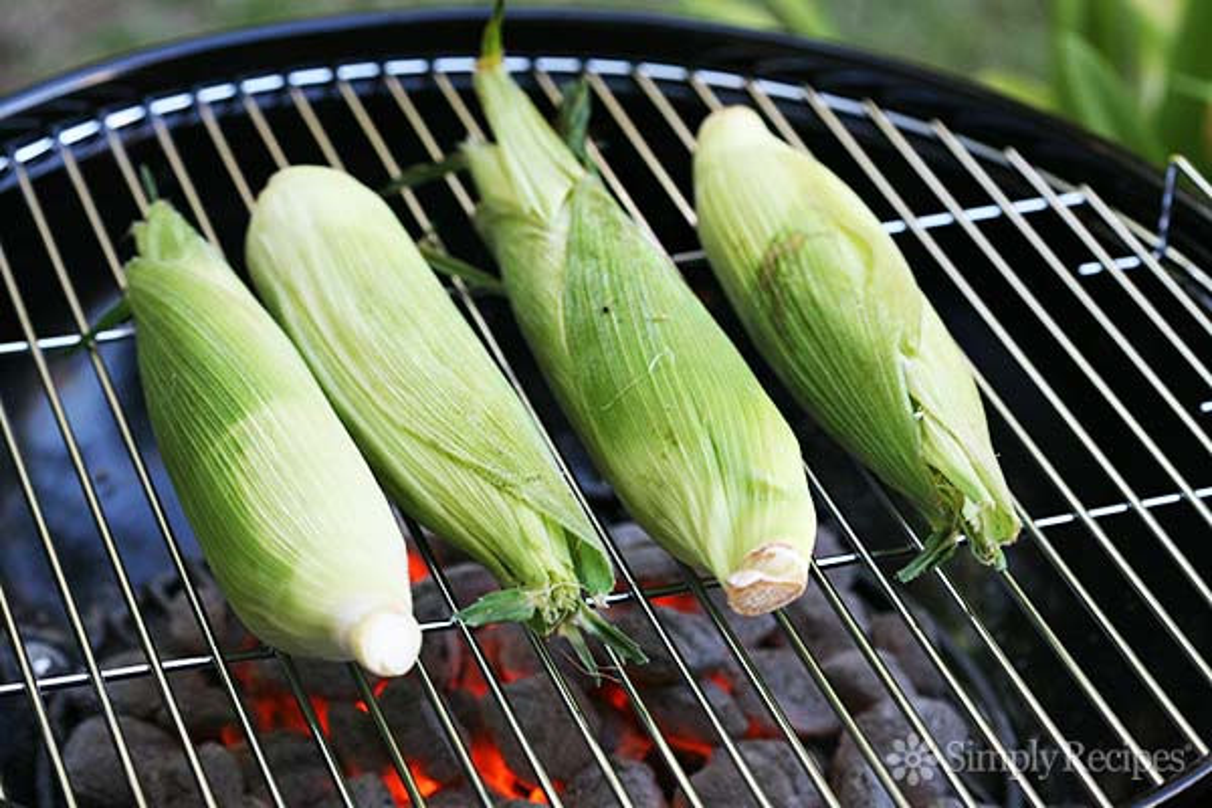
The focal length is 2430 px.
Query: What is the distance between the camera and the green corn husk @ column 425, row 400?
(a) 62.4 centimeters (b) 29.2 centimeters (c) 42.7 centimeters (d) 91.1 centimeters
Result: d
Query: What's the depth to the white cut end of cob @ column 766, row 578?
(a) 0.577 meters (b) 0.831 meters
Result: b
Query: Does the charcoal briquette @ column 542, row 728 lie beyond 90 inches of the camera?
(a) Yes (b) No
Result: b
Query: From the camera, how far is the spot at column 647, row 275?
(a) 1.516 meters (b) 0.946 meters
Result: b
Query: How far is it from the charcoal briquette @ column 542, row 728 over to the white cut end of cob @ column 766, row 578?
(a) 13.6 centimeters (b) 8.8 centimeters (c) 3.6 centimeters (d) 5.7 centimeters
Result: a
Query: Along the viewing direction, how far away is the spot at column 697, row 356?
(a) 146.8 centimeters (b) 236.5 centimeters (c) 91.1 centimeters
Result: c
